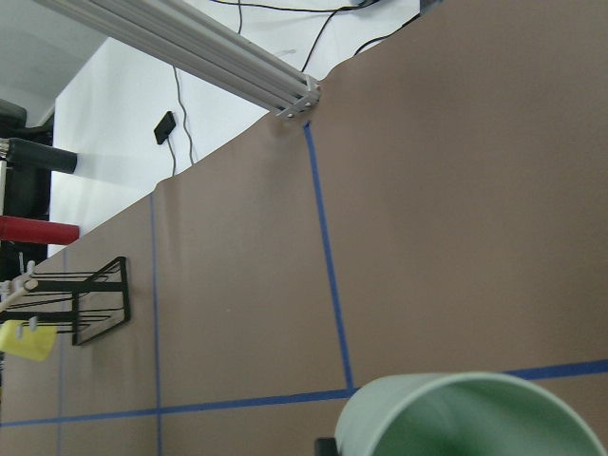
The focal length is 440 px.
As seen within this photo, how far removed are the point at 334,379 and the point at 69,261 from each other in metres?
0.893

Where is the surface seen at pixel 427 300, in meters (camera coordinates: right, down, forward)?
(0.131, 0.079, 0.465)

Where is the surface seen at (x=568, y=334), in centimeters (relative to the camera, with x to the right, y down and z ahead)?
(22.7, 9.3, 37.5)

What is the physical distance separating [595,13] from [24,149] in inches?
55.12

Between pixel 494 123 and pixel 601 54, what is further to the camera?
pixel 494 123

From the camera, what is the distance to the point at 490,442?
0.570ft

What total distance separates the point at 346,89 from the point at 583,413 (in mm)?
436

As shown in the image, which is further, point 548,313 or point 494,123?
point 494,123

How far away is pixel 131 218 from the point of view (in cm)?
94.0

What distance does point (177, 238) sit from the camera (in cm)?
80.8

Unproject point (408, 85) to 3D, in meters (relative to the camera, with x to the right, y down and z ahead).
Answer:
(0.122, -0.166, 0.514)

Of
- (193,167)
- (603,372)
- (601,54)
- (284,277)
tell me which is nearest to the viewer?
(603,372)

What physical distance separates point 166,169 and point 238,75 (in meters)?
0.611

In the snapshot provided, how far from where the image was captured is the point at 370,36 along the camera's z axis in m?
0.696

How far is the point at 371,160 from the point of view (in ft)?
1.757

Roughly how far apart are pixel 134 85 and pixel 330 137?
0.902m

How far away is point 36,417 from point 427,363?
1.144 meters

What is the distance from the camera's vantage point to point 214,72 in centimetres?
50.8

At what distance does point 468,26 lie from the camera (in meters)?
0.472

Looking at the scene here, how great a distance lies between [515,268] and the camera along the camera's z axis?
0.410 meters

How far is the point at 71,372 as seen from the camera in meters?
1.041

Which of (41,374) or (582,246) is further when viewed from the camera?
(41,374)

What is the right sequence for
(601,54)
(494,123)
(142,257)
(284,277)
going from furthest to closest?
(142,257) → (284,277) → (494,123) → (601,54)
